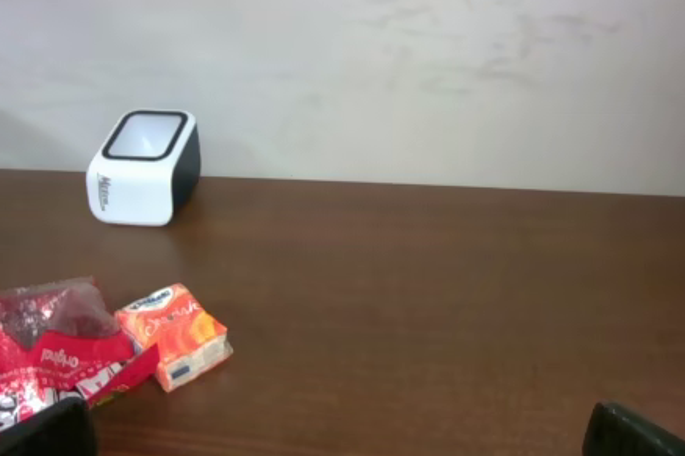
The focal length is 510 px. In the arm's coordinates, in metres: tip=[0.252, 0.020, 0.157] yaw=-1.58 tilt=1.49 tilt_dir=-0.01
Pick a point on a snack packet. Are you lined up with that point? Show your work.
Snack packet: pixel (166, 320)
Where the gripper would land if lowered vertically: below the image
Offset right in the image ~ -0.116 m
Offset up in the image ~ 0.205 m
Image right, in the arm's axes = (cos(yaw), sin(yaw)) = (cos(-1.58), sin(-1.58)) = (-0.009, -1.000)
Image up, in the arm's axes = (-sin(yaw), cos(yaw)) = (1.000, -0.009)
Move = offset right * image right + offset up * image up = -0.116 * (-0.009, -1.000) + 0.205 * (1.000, -0.009) = (0.206, 0.114) m
New position = tip + move = (0.252, 0.020) + (0.206, 0.114) = (0.458, 0.134) m
Length of the move = sqrt(0.206**2 + 0.114**2) = 0.235 m
Lined up (within 0.02 m)? 0.235 >= 0.02, so no
